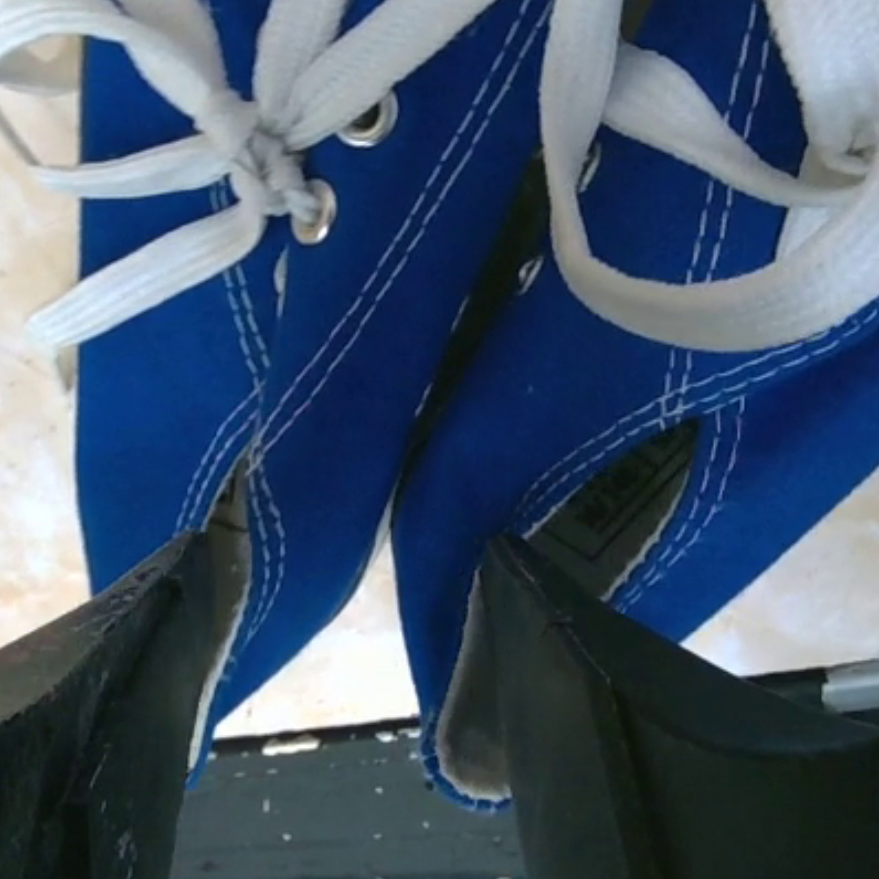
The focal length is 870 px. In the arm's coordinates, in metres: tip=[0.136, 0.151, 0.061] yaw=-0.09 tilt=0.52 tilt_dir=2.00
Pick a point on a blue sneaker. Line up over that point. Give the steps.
Blue sneaker: at (809, 283)
Spot straight below the gripper: (372, 526)
Offset right in the image ≈ 0.059 m
Offset up in the image ≈ 0.057 m
Image right, in the arm's axes = (cos(yaw), sin(yaw)) = (cos(-0.09), sin(-0.09)) = (0.996, -0.090)
Image up, in the arm's axes = (-sin(yaw), cos(yaw)) = (0.090, 0.996)
Move = offset right × image right + offset up × image up = 0.059 × (0.996, -0.090) + 0.057 × (0.090, 0.996) = (0.064, 0.051) m
New position = tip + move = (0.136, 0.151) + (0.064, 0.051) = (0.200, 0.202) m
Length of the move = √(0.064² + 0.051²) = 0.082 m
Lined up before moving (within 0.02 m)? 0.082 ≥ 0.02, so no
